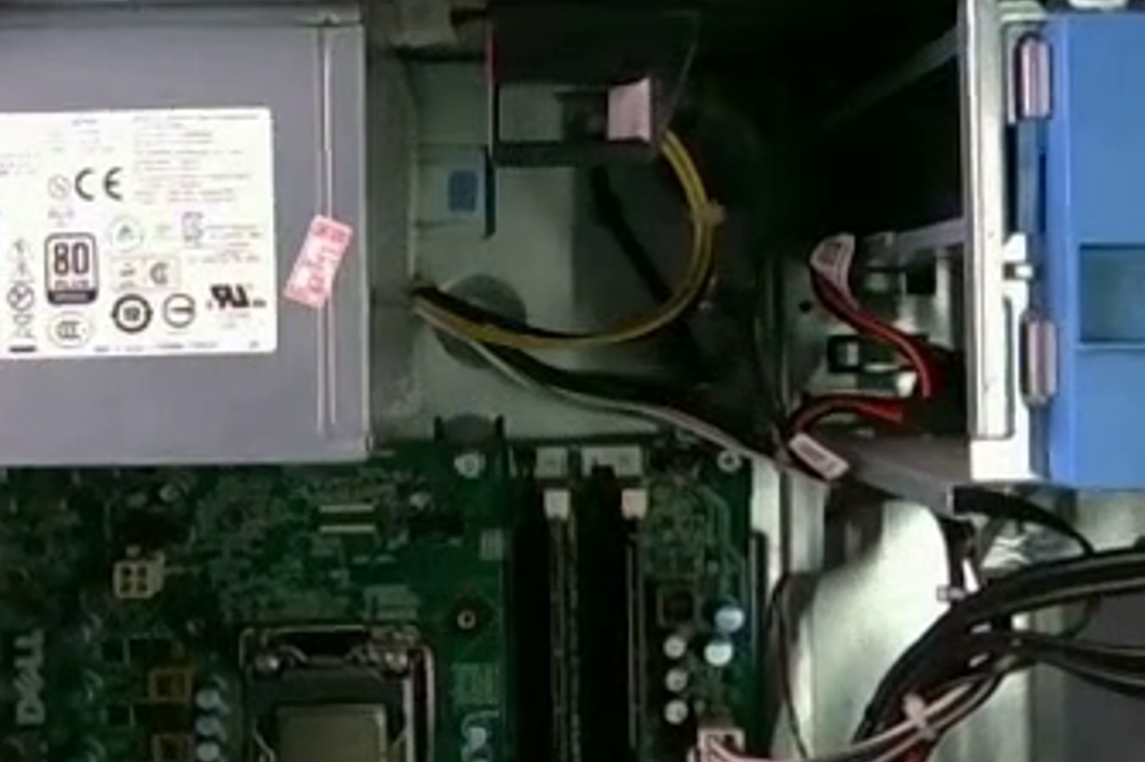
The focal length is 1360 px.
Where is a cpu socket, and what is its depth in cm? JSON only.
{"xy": [336, 698], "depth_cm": 37.3}
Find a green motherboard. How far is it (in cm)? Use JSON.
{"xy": [237, 709], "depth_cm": 37.5}
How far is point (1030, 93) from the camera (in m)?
0.235
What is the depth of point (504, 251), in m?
0.390
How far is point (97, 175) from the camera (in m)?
0.235
